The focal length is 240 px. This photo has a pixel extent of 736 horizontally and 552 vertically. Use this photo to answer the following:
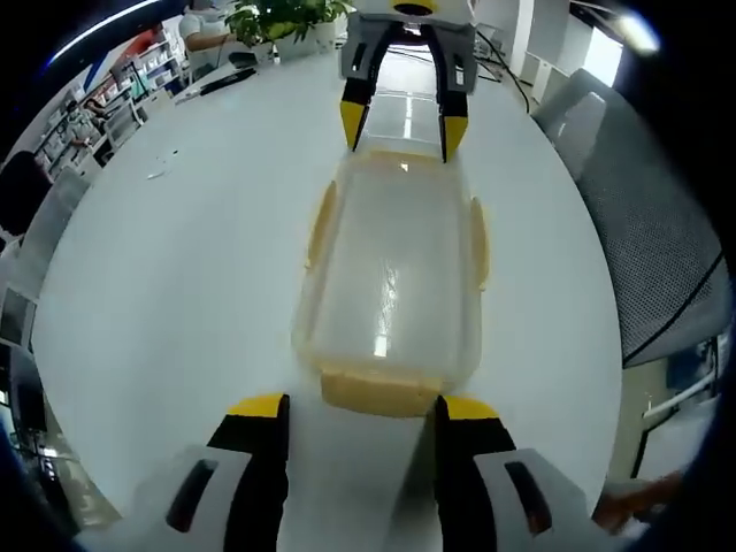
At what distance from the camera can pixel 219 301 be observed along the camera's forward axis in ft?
0.494

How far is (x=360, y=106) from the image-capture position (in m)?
0.157

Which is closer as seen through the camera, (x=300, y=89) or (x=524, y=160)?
(x=524, y=160)

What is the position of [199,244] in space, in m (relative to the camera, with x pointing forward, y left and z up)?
(0.173, 0.142, 0.035)

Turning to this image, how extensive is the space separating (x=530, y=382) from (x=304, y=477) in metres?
0.150

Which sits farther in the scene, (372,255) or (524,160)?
(524,160)

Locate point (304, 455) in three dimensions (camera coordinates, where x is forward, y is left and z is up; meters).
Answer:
(0.110, 0.034, -0.097)

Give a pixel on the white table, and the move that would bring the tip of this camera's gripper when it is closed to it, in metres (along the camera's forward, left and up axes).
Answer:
[173, 265], offset (0.043, 0.168, 0.068)

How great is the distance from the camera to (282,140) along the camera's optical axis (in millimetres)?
229

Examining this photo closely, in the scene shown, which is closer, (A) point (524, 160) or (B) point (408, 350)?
(B) point (408, 350)

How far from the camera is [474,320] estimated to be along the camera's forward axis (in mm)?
140

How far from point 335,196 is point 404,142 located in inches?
4.09

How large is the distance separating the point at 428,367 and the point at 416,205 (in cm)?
11.8

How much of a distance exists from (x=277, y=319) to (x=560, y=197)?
0.296 m

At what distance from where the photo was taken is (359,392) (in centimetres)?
12.0

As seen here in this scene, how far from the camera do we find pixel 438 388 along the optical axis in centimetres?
12.3

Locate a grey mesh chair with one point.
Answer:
[656, 230]

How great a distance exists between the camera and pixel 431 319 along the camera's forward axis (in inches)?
5.55

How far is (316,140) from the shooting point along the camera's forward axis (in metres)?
0.223
